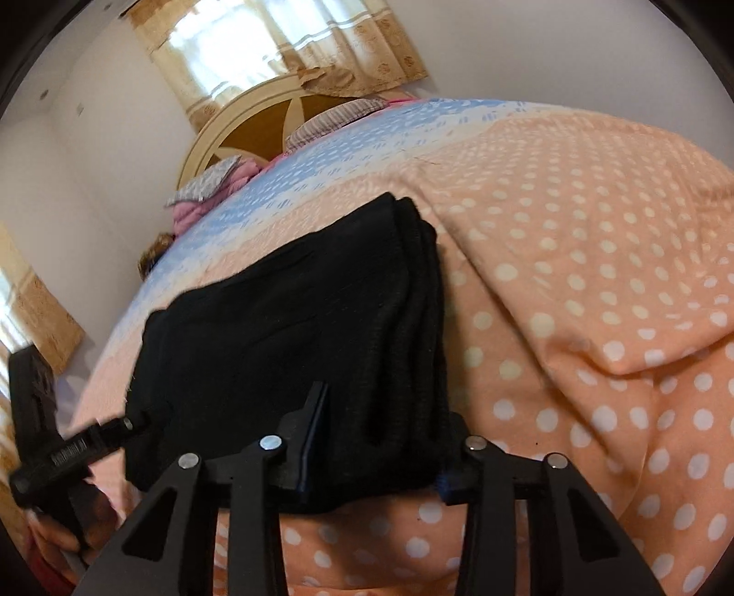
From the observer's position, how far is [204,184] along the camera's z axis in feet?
3.887

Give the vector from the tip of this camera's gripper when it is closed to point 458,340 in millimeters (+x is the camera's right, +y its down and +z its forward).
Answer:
(42, -24, 2)

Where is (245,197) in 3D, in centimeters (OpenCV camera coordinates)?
(-45.2, -42.9, 89.7)

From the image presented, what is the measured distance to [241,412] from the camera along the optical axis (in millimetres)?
129

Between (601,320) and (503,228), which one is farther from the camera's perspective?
(503,228)

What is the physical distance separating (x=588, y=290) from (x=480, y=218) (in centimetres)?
8.3

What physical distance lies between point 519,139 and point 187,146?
6.835 ft

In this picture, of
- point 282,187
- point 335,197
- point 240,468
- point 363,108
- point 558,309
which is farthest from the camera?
point 363,108

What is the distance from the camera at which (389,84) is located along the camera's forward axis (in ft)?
4.413

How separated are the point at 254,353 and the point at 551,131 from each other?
0.389 metres

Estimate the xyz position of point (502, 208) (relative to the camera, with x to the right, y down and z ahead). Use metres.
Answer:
(0.089, -0.072, 0.165)

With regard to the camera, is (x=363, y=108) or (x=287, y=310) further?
(x=363, y=108)

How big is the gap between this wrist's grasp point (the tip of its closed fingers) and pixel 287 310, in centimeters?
6.3

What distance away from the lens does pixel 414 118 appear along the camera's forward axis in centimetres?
63.4

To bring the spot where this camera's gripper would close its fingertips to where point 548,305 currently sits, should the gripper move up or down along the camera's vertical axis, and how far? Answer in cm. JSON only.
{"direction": "up", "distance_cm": 4.1}

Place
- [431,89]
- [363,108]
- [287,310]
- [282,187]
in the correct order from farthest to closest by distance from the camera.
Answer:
[431,89], [363,108], [282,187], [287,310]

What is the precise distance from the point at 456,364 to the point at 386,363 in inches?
1.65

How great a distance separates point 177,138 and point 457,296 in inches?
87.03

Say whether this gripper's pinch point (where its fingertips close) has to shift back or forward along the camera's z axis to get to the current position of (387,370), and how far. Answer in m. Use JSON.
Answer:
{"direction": "back", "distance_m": 0.029}

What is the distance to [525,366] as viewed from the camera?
0.357 feet

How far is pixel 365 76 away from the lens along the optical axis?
129.3 cm

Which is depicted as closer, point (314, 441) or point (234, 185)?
point (314, 441)

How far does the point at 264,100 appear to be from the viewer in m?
1.305

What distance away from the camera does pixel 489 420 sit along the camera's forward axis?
0.342 feet

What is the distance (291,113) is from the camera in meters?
1.408

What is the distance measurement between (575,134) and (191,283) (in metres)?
0.653

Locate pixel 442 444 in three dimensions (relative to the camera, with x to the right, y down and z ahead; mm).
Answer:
(22, 39, 76)
